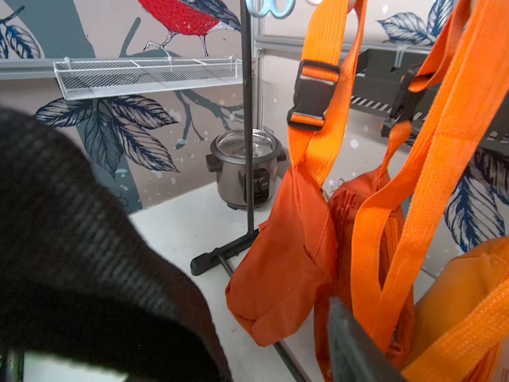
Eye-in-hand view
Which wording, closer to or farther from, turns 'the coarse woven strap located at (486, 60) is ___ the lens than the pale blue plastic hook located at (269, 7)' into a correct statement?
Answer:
Closer to.
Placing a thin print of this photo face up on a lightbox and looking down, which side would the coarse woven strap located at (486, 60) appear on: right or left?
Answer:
Right.
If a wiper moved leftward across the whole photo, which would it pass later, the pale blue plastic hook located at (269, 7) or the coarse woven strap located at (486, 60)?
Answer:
The pale blue plastic hook.
